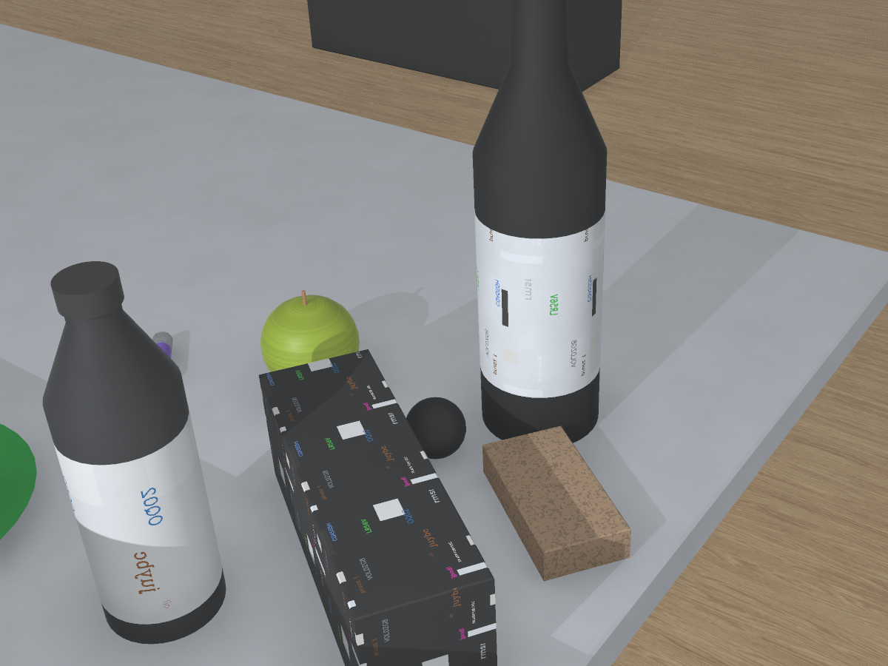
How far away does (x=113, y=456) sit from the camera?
0.53 m

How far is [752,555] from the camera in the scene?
63.01 inches

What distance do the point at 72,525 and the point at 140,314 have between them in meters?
0.23

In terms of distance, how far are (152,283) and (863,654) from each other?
102.6 cm

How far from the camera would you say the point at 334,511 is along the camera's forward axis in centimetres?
56.9

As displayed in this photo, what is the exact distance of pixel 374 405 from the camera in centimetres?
64.1

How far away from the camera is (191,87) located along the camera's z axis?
1.28 meters

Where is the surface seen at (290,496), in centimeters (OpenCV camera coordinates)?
(-8.7, 9.3, 65.5)

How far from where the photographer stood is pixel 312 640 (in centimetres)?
60.0

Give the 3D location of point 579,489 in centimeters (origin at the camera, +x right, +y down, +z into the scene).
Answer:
(7.7, 8.9, 65.5)

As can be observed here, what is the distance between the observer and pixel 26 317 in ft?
2.90

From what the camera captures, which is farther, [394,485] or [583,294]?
[583,294]

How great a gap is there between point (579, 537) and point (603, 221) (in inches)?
7.10

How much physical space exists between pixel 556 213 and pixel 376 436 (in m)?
0.16

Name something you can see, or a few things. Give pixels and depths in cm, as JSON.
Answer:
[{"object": "ball", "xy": [437, 426], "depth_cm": 69.5}]

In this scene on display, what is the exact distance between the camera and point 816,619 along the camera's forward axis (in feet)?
4.92

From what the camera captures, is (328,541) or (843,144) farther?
(843,144)

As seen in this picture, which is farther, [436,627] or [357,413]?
[357,413]
